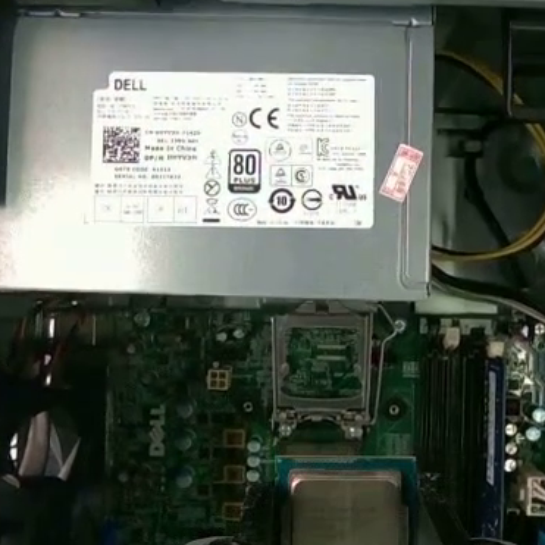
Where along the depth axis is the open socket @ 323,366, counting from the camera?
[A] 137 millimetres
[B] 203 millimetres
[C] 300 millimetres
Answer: C
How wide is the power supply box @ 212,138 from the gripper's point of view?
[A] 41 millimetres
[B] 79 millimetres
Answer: B
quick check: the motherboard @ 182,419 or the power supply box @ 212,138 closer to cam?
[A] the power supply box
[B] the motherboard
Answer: A
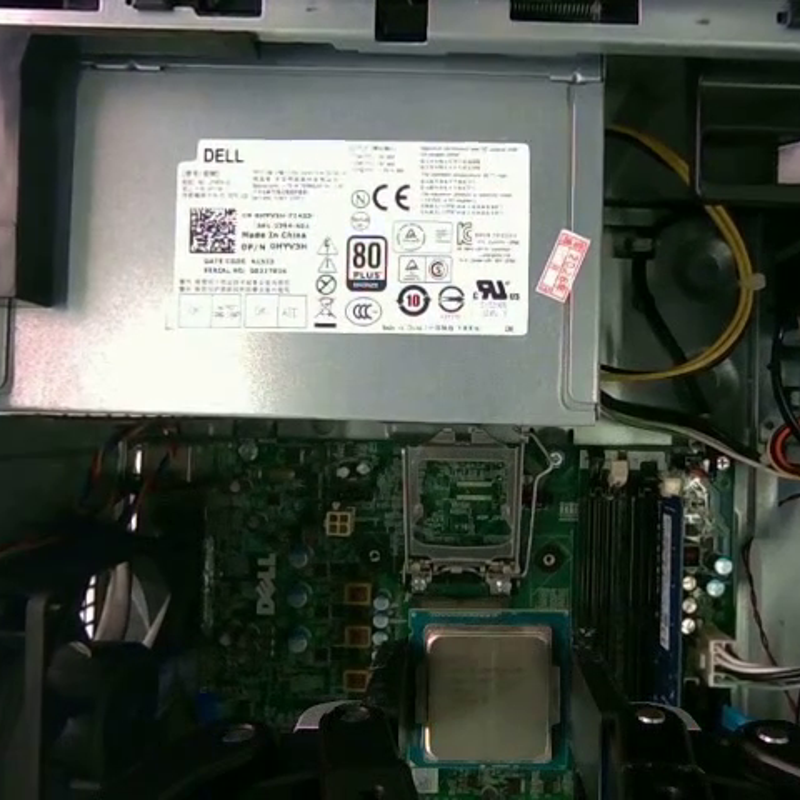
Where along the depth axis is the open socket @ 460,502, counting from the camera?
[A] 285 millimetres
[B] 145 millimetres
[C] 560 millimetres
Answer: A
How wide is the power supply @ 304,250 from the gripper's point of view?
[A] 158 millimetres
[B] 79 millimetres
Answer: B
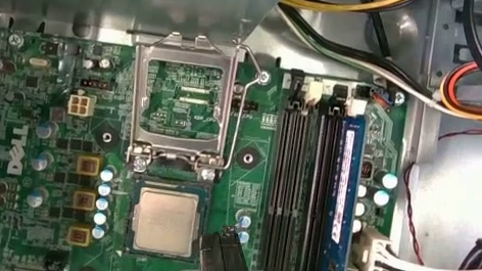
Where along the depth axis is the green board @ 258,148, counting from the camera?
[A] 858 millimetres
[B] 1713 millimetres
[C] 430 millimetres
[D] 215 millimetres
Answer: D
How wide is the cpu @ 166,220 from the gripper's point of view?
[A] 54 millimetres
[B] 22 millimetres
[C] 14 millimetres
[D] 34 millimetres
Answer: D
